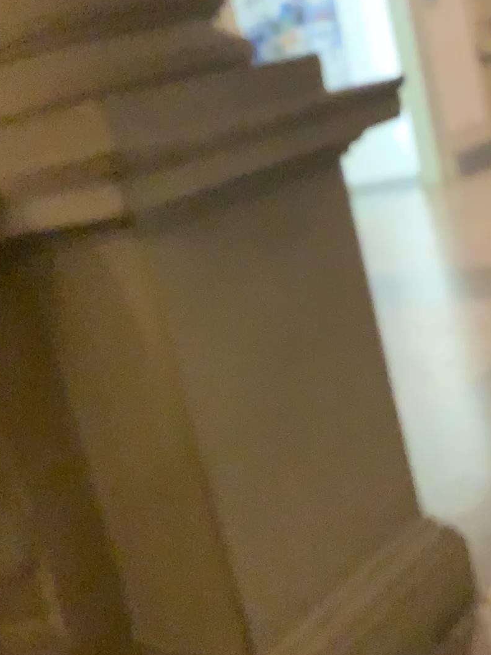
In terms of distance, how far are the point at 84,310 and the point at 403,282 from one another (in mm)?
3042

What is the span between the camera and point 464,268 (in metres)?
4.34

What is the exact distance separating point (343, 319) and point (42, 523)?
0.56 metres

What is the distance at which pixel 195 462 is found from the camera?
135 centimetres

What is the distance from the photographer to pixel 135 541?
1.47m

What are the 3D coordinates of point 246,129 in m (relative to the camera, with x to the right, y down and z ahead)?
(0.00, -0.26, 1.33)

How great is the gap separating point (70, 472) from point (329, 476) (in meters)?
0.39

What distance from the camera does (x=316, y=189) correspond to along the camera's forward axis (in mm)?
1528

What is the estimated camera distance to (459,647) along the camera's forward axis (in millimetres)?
1652

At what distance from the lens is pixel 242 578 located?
1.38m

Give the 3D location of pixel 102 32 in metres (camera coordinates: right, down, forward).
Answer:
(-0.19, -0.40, 1.35)

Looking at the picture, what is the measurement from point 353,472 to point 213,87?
63cm

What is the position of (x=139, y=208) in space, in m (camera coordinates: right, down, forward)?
(-0.13, -0.14, 1.20)

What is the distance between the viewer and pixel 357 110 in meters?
1.46

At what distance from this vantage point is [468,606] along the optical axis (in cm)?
177

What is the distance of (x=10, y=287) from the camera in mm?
1390
